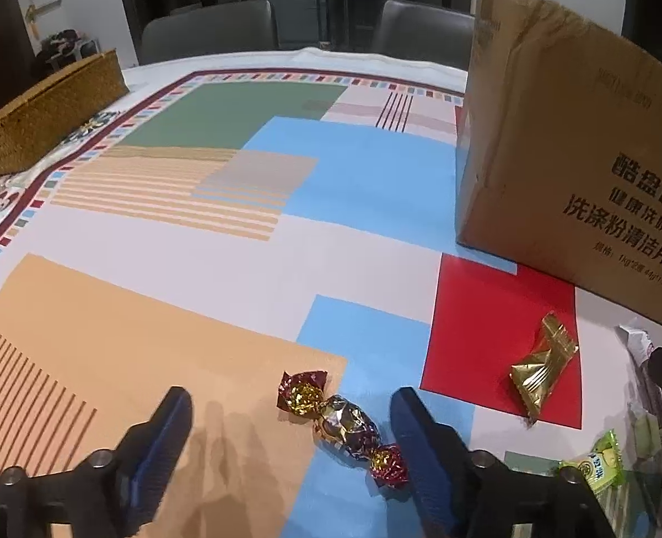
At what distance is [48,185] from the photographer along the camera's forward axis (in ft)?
0.87

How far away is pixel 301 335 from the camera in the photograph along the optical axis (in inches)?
6.24

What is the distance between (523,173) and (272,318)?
0.481ft

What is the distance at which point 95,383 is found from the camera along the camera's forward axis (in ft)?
0.45

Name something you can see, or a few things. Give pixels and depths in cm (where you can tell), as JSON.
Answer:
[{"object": "wicker box", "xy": [47, 111], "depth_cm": 31.6}, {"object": "foil-wrapped twist candy", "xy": [342, 428], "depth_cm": 11.3}, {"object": "green-yellow sweet", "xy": [595, 461]}, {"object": "brown cardboard box", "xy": [587, 150]}, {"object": "gold sachet", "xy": [543, 367], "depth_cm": 13.6}]

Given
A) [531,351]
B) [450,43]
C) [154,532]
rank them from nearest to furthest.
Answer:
[154,532], [531,351], [450,43]

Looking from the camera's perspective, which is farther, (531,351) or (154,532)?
(531,351)

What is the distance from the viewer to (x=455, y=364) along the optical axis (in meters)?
0.15

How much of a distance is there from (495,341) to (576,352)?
5.7 cm

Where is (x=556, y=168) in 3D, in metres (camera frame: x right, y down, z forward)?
(0.112, -0.052, 0.136)

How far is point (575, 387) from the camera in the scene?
0.14 meters

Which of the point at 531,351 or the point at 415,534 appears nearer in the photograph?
the point at 415,534

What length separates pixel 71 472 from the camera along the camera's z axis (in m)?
0.05

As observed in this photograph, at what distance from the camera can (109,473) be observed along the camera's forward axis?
5.5 centimetres

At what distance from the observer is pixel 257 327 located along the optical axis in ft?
0.53

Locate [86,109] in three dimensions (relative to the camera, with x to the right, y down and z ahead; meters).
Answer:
(-0.370, -0.267, 0.389)

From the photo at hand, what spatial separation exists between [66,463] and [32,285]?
146 mm

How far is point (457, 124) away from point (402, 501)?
0.35 metres
